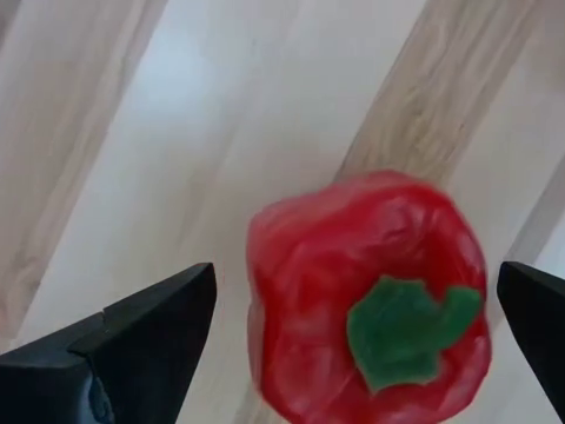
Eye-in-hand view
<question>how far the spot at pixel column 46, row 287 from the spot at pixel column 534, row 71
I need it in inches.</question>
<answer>8.9 inches</answer>
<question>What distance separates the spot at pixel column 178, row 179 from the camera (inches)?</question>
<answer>6.3 inches</answer>
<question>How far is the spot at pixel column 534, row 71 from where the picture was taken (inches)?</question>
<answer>6.1 inches</answer>
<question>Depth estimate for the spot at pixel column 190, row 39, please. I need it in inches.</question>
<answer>5.9 inches</answer>
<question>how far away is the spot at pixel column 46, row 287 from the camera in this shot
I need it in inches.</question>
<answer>6.5 inches</answer>
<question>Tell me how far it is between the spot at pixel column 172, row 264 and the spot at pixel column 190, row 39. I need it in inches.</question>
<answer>3.5 inches</answer>
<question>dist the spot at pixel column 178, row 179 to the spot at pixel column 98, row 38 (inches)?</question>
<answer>2.3 inches</answer>
